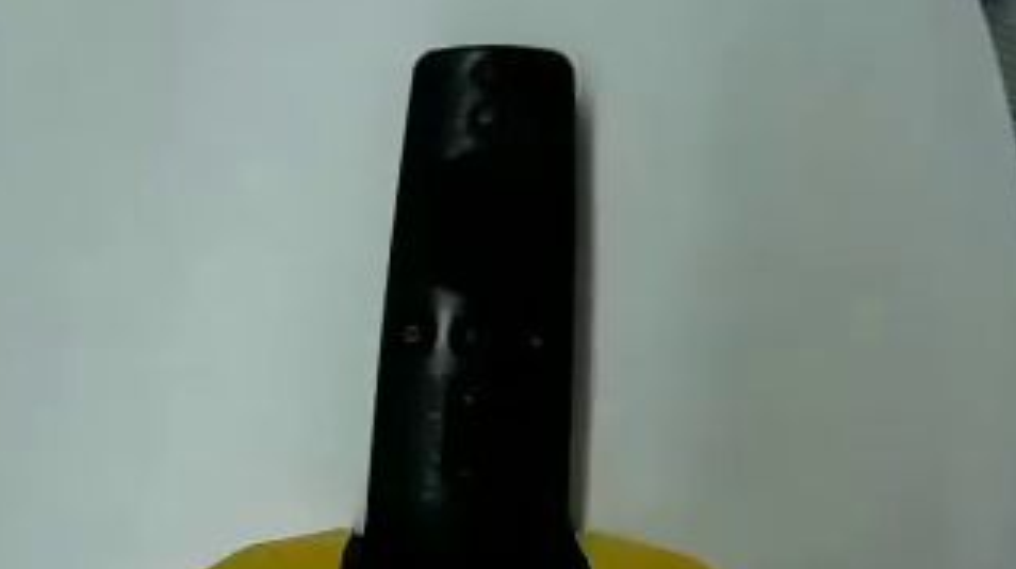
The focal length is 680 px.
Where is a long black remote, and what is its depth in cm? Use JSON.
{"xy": [458, 551], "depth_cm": 9.9}
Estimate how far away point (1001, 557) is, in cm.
10.8
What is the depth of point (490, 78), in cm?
12.9
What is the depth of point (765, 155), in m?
0.152
